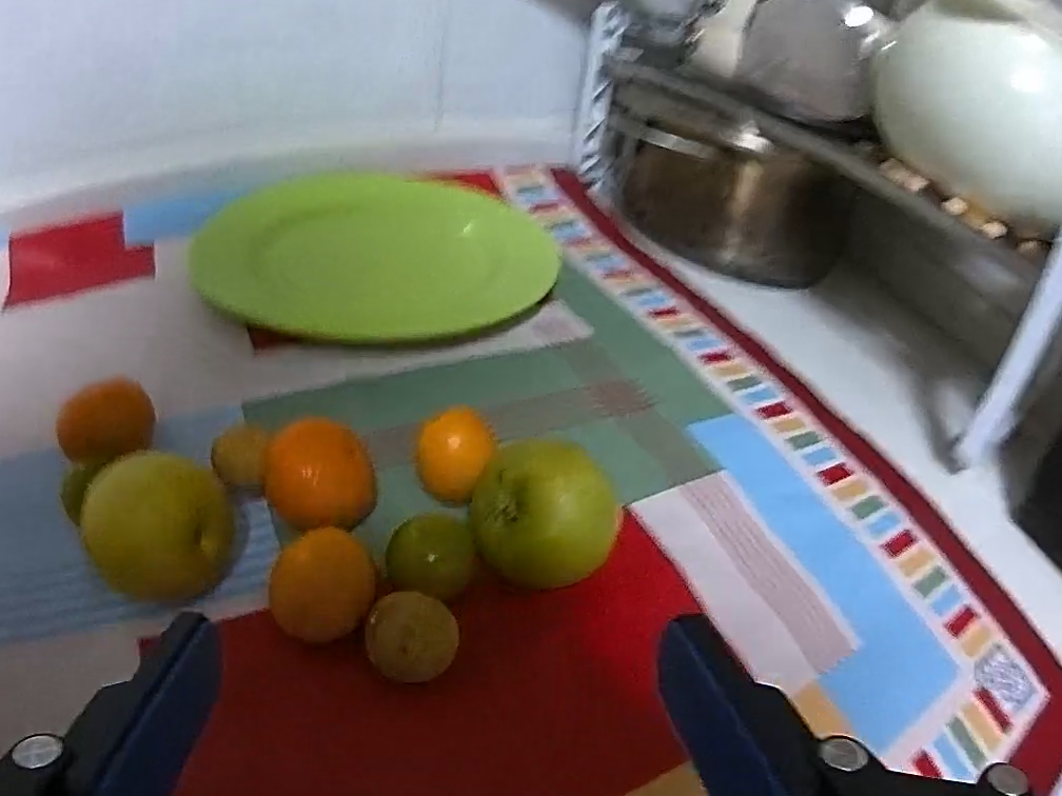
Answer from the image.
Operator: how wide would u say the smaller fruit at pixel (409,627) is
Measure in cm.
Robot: approx. 2.7 centimetres
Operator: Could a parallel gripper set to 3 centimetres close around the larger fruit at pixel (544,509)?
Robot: no
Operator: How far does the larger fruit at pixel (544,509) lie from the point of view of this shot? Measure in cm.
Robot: approx. 19.4 centimetres
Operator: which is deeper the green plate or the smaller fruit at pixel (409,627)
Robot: the green plate
